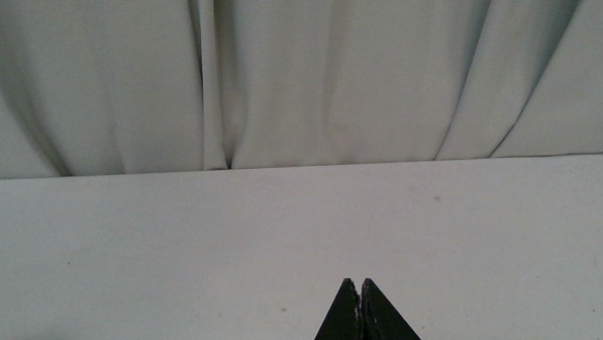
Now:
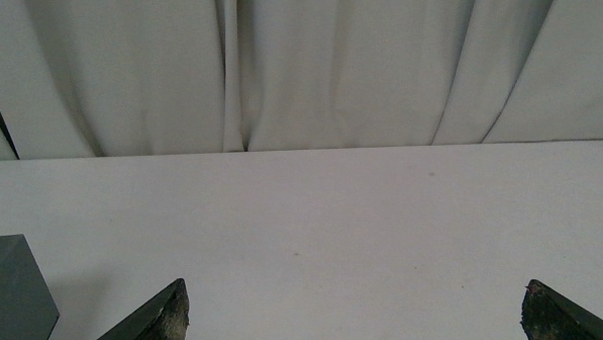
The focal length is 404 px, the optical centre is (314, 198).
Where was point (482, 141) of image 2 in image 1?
[491, 155]
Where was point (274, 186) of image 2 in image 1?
[259, 215]
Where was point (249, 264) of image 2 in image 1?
[228, 324]
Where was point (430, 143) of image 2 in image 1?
[434, 158]
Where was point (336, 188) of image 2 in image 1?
[331, 217]
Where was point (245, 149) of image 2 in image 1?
[229, 166]
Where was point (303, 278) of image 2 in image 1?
out of view
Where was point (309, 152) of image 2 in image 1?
[300, 169]
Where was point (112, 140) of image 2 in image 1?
[77, 157]
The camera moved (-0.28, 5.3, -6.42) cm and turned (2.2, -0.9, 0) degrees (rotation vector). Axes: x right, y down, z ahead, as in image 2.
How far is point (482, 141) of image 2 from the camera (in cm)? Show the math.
In image 1: (491, 155)
Lens distortion: small
Corrected for the turn = (491, 155) rotated by (-2.2, 0.9, 0) degrees = (498, 170)
Parallax in y = 170 - 141 = 29 px
Pixels from centre = 170 - 198 = -28 px
Depth = (focal length * move down - pixels from centre * move ahead) / parallax = (404 * 5.3 - (-28) * (-6.42)) / 29 = (2141.2 - 179.76) / 29 = 1961.44 / 29 = 67.6 cm
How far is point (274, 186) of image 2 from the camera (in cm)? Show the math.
In image 1: (259, 215)
Lens distortion: small
Corrected for the turn = (259, 215) rotated by (-2.2, 0.9, 0) degrees = (265, 231)
Parallax in y = 231 - 186 = 45 px
Pixels from centre = 231 - 198 = 33 px
Depth = (focal length * move down - pixels from centre * move ahead) / parallax = (404 * 5.3 - 33 * (-6.42)) / 45 = (2141.2 - (-211.86)) / 45 = 2353.06 / 45 = 52.3 cm
